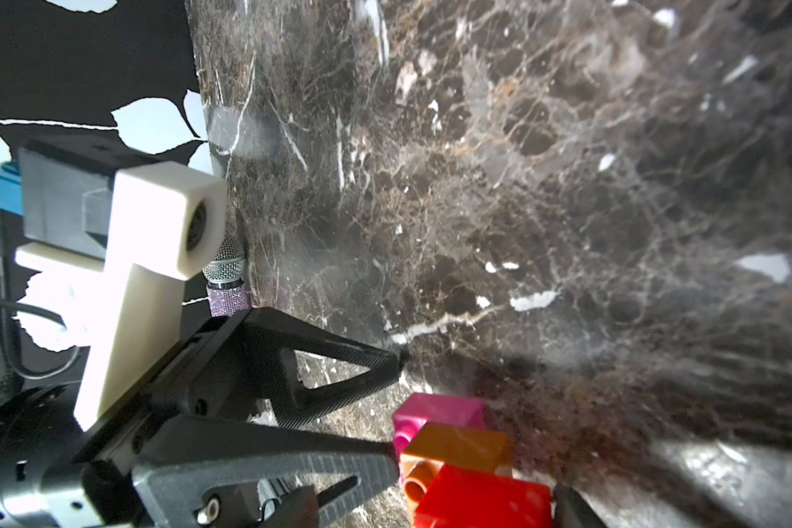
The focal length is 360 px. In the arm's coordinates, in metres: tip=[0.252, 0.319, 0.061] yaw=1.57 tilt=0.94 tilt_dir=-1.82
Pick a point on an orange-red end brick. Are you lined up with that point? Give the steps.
Orange-red end brick: at (483, 523)
Spot straight below the gripper: (441, 492)
Offset right in the picture ~ 0.015 m
Offset up in the picture ~ 0.002 m
Picture right, in the arm's axes = (cos(yaw), sin(yaw)) = (cos(1.57), sin(1.57)) = (0.001, 1.000)
Picture up, in the arm's axes = (-sin(yaw), cos(yaw)) = (-1.000, 0.001)
Move = offset right * picture right + offset up * picture up = 0.015 * (0.001, 1.000) + 0.002 * (-1.000, 0.001) = (-0.002, 0.015) m
Target = tip + move = (0.252, 0.319) + (-0.002, 0.015) = (0.250, 0.334) m
Distance to move = sqrt((-0.002)**2 + 0.015**2) = 0.015 m
Lined up (within 0.02 m)? 0.015 < 0.02, so yes
